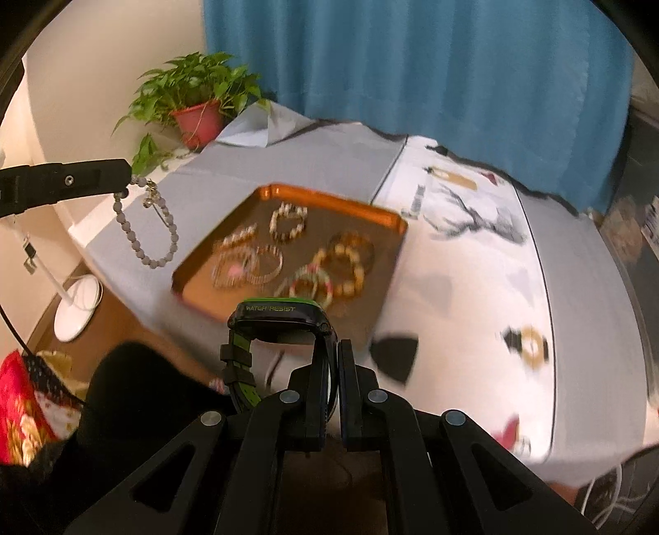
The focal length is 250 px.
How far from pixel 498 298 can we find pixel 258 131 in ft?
2.237

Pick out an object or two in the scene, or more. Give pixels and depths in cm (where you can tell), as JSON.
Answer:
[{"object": "black-and-green plastic wristwatch", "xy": [284, 321], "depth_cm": 11.1}, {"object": "shallow orange metal tray", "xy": [329, 196], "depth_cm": 39.0}, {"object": "small gold charm", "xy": [148, 202]}]

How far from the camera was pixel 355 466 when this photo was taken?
173mm

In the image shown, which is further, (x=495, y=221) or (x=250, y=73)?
(x=250, y=73)

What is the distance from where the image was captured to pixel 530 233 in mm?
386

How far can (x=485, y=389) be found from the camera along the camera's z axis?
0.684ft

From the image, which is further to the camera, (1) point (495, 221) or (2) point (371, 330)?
(1) point (495, 221)

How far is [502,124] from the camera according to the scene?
42.2cm

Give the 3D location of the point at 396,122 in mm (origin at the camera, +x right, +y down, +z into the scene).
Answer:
(174, -413, 567)

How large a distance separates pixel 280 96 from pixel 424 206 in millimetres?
548

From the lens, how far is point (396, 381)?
221 mm

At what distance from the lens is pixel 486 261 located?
328 mm

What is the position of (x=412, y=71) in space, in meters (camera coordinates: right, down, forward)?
(0.204, -0.519, 0.454)

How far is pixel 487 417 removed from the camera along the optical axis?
18.9cm

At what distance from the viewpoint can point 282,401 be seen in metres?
0.074

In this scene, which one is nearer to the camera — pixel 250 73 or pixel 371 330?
pixel 371 330

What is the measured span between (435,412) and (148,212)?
573 millimetres

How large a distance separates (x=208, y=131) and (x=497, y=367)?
0.794m
